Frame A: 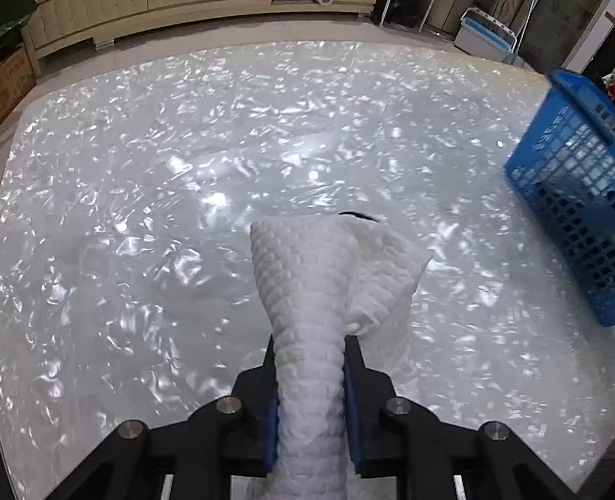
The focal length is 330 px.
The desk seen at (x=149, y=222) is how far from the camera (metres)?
about 0.207 m
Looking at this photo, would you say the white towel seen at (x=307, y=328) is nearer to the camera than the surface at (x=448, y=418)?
yes
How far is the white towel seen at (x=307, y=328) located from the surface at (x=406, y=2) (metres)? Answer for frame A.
about 2.056 m
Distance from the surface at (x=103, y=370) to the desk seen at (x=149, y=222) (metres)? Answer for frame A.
about 0.105 m
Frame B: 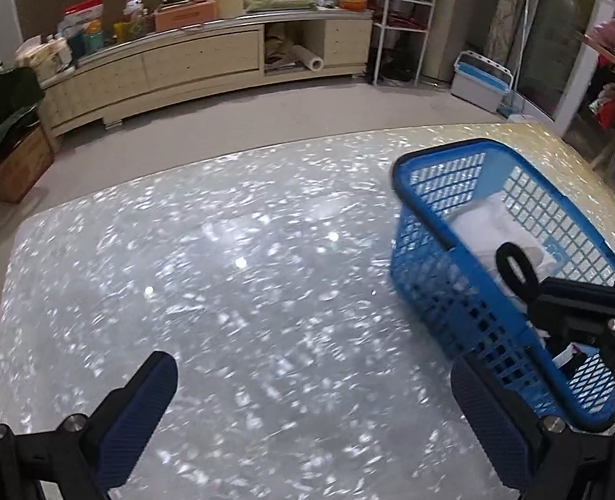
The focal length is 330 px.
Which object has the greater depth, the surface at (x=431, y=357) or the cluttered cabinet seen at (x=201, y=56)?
the cluttered cabinet seen at (x=201, y=56)
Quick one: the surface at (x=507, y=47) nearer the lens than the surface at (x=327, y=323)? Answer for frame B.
no
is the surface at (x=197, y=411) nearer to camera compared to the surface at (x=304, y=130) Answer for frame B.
yes
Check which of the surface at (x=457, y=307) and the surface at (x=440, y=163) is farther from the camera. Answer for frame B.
the surface at (x=440, y=163)
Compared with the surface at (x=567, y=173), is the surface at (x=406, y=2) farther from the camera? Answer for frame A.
yes
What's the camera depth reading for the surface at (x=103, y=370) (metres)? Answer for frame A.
about 0.156 m
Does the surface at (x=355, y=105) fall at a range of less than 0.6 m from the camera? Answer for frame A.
yes
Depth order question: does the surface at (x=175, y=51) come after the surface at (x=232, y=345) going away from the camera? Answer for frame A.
yes
